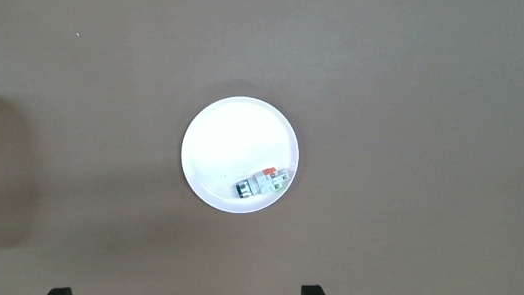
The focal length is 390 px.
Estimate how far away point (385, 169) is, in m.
0.624
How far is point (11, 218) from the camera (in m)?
0.647
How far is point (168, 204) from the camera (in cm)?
63.9
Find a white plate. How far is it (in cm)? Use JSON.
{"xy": [238, 136], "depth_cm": 62.2}
